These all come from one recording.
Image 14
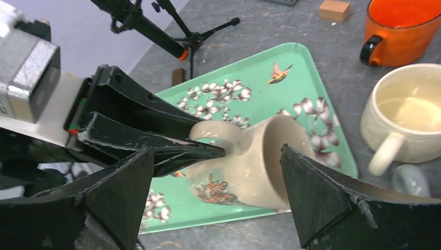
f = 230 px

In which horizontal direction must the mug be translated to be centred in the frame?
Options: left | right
left
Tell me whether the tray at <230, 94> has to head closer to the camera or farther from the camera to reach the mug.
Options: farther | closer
closer
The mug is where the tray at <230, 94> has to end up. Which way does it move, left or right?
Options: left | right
right
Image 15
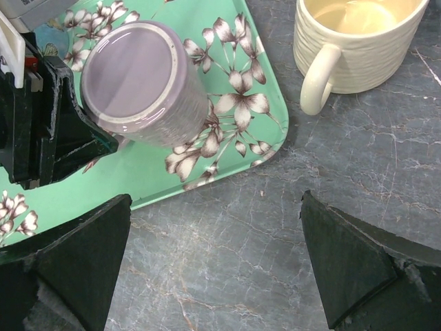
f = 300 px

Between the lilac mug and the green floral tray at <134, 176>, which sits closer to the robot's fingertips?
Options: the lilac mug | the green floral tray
the lilac mug
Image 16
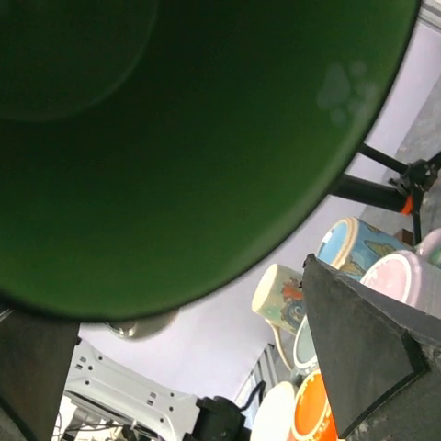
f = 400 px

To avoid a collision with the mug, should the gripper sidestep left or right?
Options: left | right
left
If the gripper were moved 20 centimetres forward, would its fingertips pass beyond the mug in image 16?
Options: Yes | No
Yes
